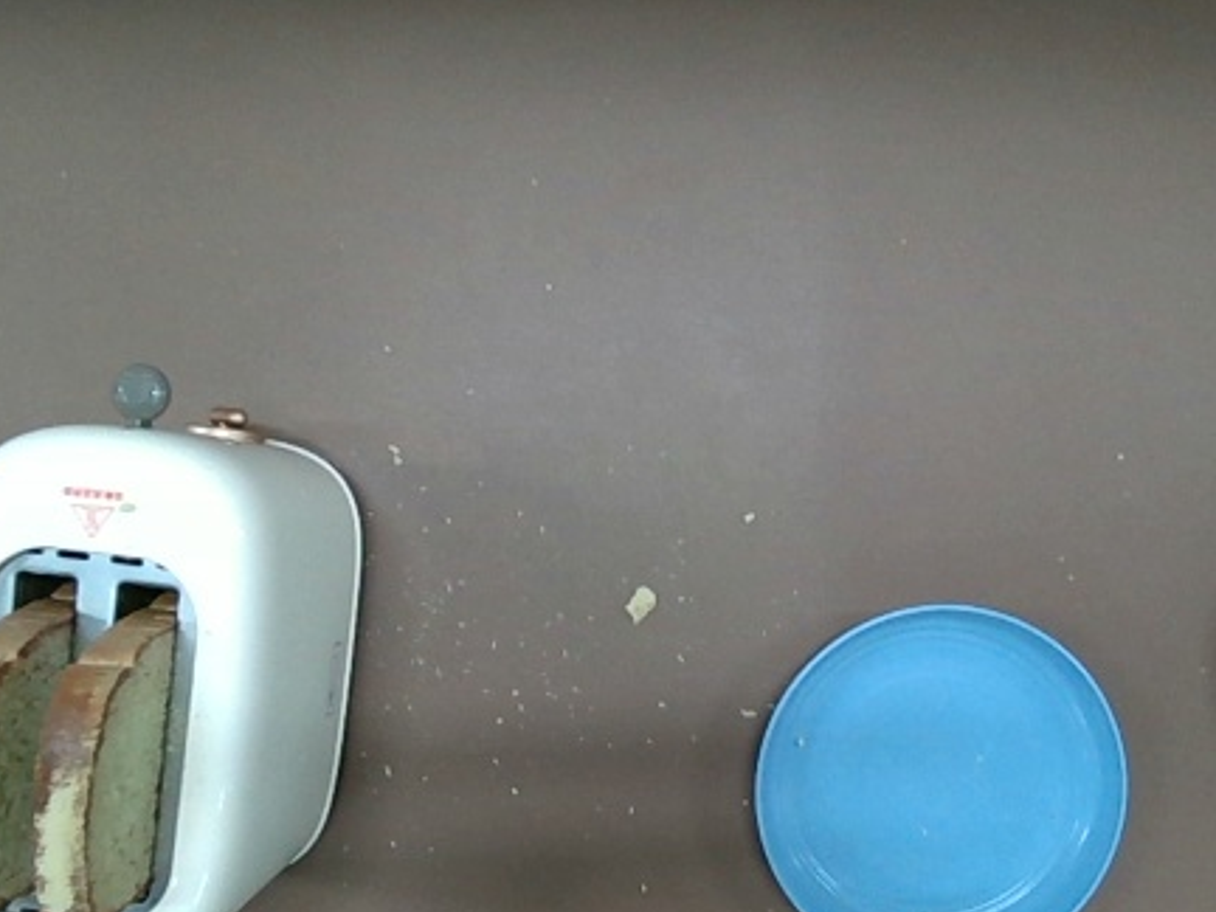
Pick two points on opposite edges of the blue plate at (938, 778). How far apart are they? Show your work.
Real span ≈ 19.7 cm
Edge pixels: (759, 780), (1127, 791)
Span in pixels = √((1127 − 759)² + (791 − 780)²) = 368 px
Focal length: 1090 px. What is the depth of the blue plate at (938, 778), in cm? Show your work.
Distance = focal length × real span / span in pixels = 1090 × 19.7 / 368 = 58.4 cm
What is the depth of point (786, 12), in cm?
58.8
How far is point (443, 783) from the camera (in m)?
0.602
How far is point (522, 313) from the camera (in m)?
0.593
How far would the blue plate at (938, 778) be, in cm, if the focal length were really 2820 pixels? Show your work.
Distance = focal length × real span / span in pixels = 2820 × 19.7 / 368 = 151.0 cm
